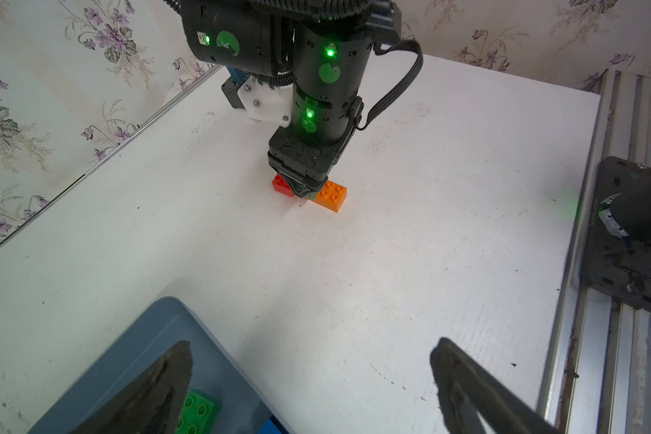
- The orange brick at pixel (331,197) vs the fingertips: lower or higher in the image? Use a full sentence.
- The orange brick at pixel (331,197) is higher in the image.
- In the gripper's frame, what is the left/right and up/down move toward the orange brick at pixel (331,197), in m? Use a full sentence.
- The gripper should go 0.024 metres to the right and 0.049 metres down.
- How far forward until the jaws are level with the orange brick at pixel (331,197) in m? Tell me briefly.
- Looks like 0.253 metres.
